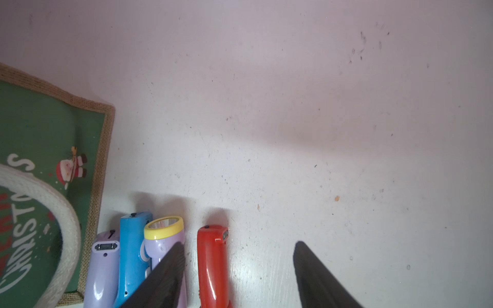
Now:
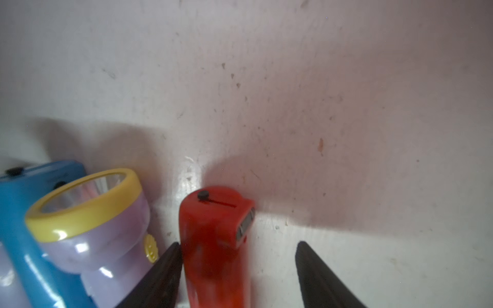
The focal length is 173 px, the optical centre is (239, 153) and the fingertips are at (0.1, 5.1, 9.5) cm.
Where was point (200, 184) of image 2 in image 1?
[207, 224]
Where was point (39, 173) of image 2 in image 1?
[142, 216]
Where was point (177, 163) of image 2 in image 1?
[198, 214]
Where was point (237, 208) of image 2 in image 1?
[222, 228]
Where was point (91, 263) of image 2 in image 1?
[160, 254]
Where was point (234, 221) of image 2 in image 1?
[221, 231]
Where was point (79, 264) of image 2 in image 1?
[155, 253]
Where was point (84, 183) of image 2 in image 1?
[161, 220]
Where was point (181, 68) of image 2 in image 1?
[206, 176]
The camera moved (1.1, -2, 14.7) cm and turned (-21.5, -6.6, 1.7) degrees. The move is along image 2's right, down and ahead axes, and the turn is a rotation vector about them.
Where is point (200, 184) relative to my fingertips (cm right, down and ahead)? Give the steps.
In image 1: (207, 224)
Lens distortion: small
Corrected for the turn = (207, 224) rotated by (21.5, 6.6, -1.7) degrees = (230, 155)
Parallax in x = 230 − 200 = 30 px
Pixels from centre = 230 − 239 = -9 px
Depth = (focal length × move right − pixels from centre × move ahead) / parallax = (173 × 1.1 − (-9) × 14.7) / 30 = (190.3 − (-132.3)) / 30 = 322.6 / 30 = 10.8 cm
Right of the camera = (x − centre x) × depth / focal length = (200 − 239) × 10.8 / 173 = -2.4 cm
Down from the camera = (y − centre y) × depth / focal length = (184 − 153) × 10.8 / 173 = 1.9 cm
From the fingertips = (right, down, depth) − fingertips = (-2.4, 1.9, 10.8) − (0.1, 5.1, 9.5) = (-2.5, -3.2, 1.3) cm
Between the fingers? no
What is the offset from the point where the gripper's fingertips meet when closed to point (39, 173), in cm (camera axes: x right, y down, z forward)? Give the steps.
In image 1: (142, 216)
Lens distortion: small
Corrected for the turn = (142, 216) rotated by (21.5, 6.6, -1.7) degrees = (172, 149)
Parallax in x = 172 − 39 = 133 px
Pixels from centre = 172 − 239 = -67 px
Depth = (focal length × move right − pixels from centre × move ahead) / parallax = (173 × 1.1 − (-67) × 14.7) / 133 = (190.3 − (-984.9)) / 133 = 1175.2 / 133 = 8.8 cm
Right of the camera = (x − centre x) × depth / focal length = (39 − 239) × 8.8 / 173 = -10.2 cm
Down from the camera = (y − centre y) × depth / focal length = (173 − 153) × 8.8 / 173 = 1.0 cm
From the fingertips = (right, down, depth) − fingertips = (-10.2, 1.0, 8.8) − (0.1, 5.1, 9.5) = (-10.3, -4.1, -0.7) cm
Between the fingers? no
